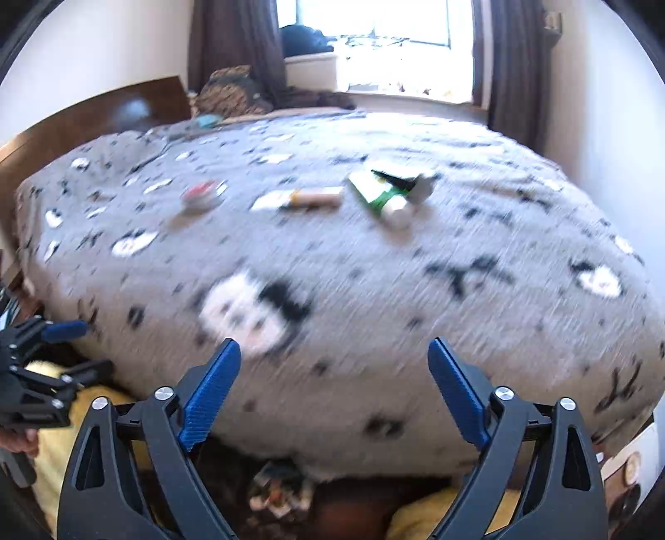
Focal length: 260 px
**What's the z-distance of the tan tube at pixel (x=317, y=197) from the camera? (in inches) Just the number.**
12.3

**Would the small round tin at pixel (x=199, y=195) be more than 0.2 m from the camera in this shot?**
Yes.

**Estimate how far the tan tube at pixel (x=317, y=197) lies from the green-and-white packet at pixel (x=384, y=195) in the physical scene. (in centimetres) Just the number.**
8.3

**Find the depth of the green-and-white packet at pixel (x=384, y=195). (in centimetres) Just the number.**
29.3

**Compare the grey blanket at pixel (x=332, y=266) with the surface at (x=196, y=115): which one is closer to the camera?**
grey blanket at pixel (x=332, y=266)

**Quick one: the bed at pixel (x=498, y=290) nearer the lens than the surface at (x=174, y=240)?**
Yes.

